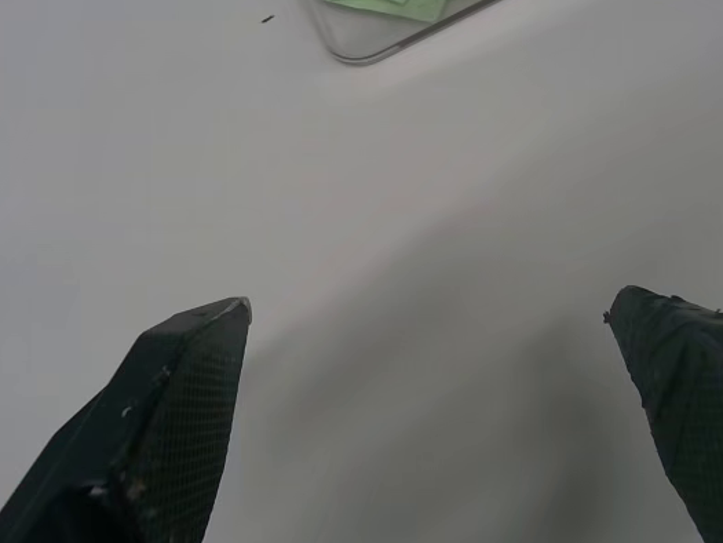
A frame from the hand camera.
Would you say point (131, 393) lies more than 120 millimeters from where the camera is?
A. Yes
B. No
B.
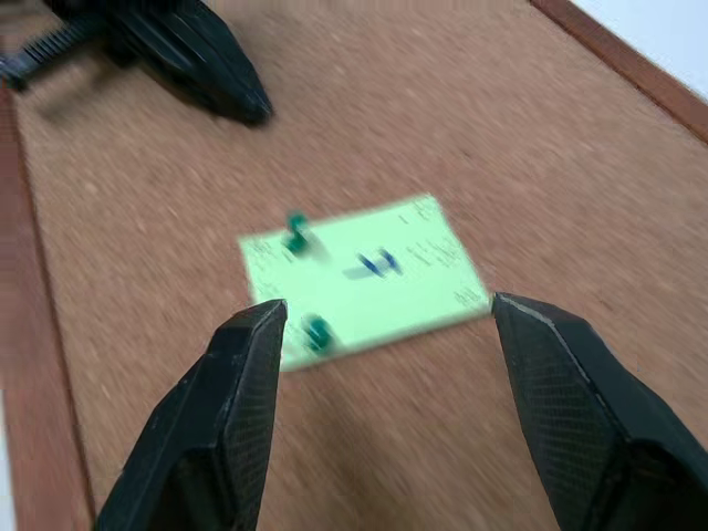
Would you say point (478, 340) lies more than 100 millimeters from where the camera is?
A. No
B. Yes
B.
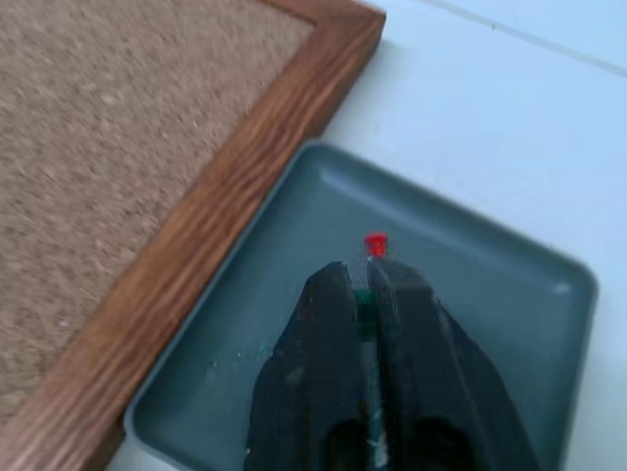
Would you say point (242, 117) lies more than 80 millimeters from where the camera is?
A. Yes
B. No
A.
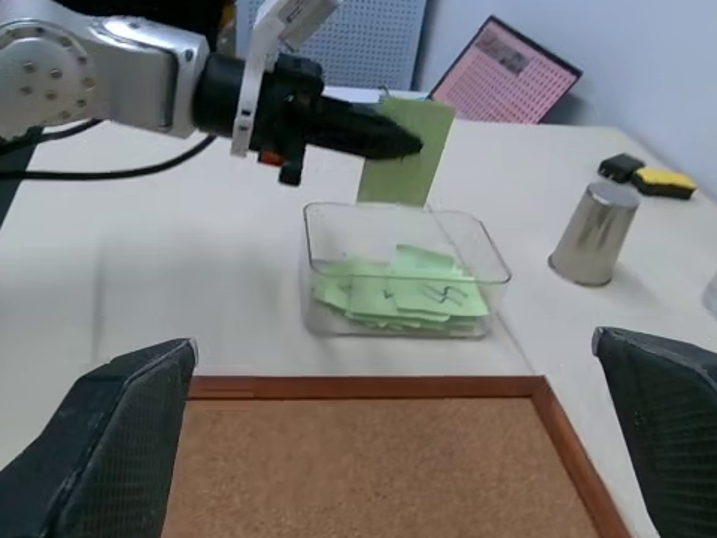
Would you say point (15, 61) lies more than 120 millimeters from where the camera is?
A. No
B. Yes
B.
